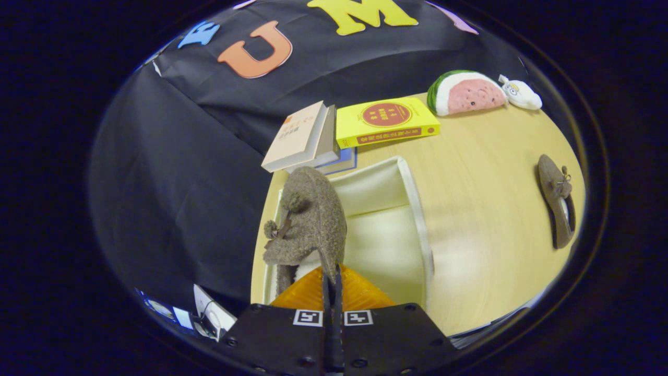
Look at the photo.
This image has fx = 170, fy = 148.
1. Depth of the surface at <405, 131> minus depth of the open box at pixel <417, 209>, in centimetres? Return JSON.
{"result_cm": 22.1}
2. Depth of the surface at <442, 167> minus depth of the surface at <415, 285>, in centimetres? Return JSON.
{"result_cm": 10.6}
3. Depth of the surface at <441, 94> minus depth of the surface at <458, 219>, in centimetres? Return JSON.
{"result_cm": 7.3}
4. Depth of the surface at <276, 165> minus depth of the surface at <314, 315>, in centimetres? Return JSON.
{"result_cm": 36.4}
